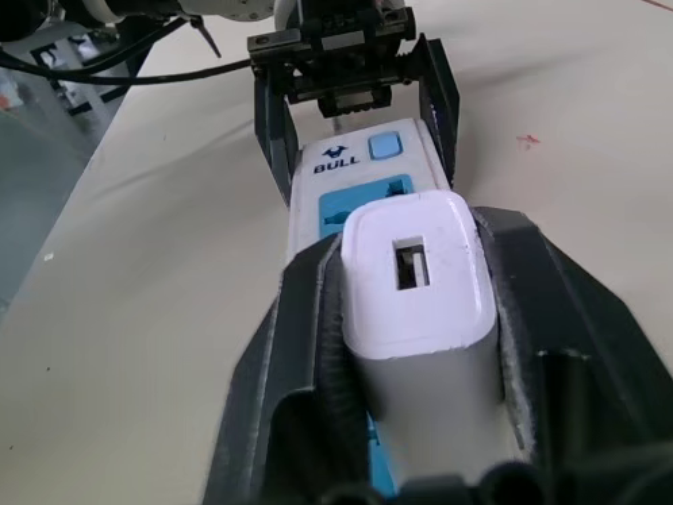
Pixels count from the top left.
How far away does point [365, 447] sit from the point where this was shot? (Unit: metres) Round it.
0.07m

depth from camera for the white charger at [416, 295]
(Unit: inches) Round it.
3in

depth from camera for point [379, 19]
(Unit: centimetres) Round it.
23cm

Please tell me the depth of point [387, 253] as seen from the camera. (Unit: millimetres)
88mm

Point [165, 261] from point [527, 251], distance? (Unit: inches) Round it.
9in

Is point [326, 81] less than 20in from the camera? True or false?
true

